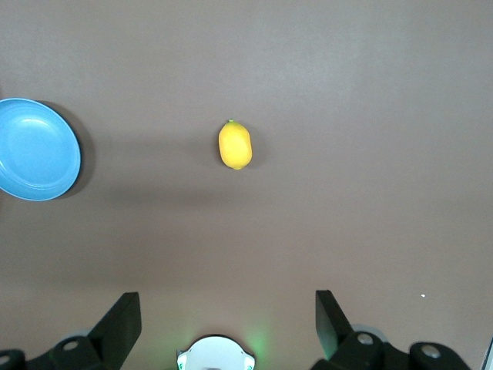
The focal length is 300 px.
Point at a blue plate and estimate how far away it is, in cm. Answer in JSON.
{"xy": [40, 150], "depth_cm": 57.6}
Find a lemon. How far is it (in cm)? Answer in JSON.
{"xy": [235, 146], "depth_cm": 53.2}
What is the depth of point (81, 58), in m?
0.543
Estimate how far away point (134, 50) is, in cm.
54.0
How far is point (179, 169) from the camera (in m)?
0.602
